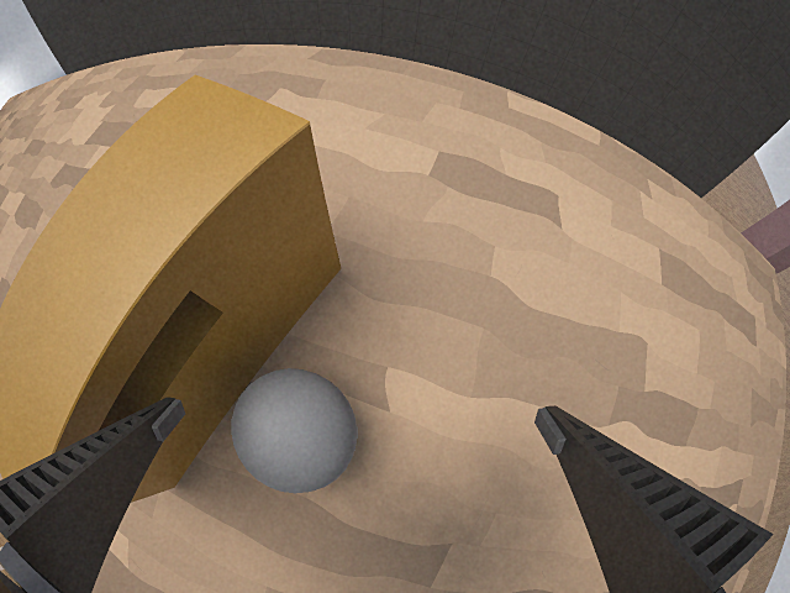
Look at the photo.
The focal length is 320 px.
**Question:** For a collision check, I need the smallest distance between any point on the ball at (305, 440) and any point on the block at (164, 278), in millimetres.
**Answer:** 11 mm.

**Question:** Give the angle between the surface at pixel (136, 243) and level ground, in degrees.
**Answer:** 0°.

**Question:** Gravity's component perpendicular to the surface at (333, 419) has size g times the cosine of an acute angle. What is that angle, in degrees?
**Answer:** 51°.

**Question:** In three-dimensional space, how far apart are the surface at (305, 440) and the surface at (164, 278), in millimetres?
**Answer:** 66 mm.

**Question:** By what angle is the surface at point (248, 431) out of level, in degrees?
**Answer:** 25°.

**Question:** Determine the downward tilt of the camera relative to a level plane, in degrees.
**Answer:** 71°.

